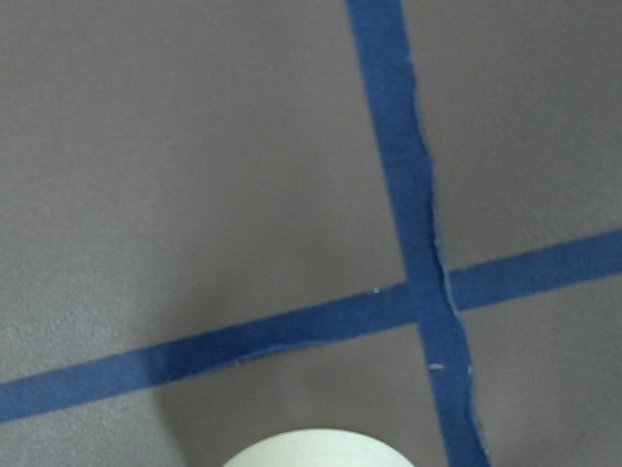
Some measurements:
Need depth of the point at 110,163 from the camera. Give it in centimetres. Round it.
14 centimeters.
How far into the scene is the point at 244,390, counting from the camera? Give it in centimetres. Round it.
15 centimeters.
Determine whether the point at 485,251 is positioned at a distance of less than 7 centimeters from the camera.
No.
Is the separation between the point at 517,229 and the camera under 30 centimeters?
Yes.
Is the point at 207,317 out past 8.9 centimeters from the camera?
Yes.
